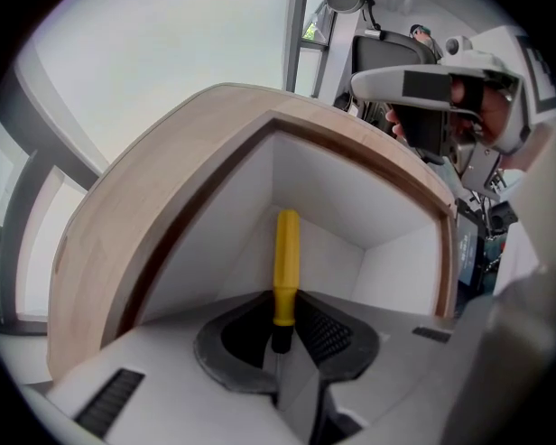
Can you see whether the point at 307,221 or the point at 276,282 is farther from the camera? point at 307,221
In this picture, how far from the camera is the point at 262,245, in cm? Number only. 12.2
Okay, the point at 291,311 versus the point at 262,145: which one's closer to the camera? point at 262,145
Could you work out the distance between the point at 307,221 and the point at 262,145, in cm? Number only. 8.5
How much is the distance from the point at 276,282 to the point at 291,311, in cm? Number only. 2.6
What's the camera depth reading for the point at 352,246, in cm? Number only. 12.5
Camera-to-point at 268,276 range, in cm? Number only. 11.2
